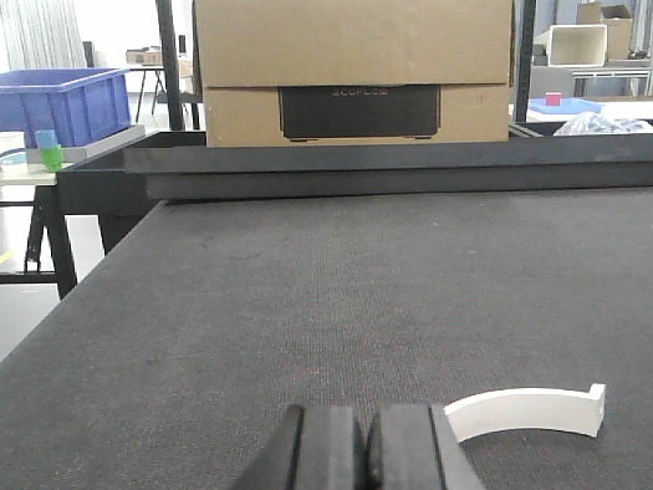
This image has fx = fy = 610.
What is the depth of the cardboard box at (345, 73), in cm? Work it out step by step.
True size ≈ 44.2 cm
Endpoints: (202, 73), (508, 73)
Apparent size = 508 − 202 = 306 px
Depth = focal length × true size / apparent size = 610 × 44.2 / 306 = 88.1 cm
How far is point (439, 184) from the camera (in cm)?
92.9
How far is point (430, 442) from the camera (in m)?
0.093
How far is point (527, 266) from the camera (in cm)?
63.8
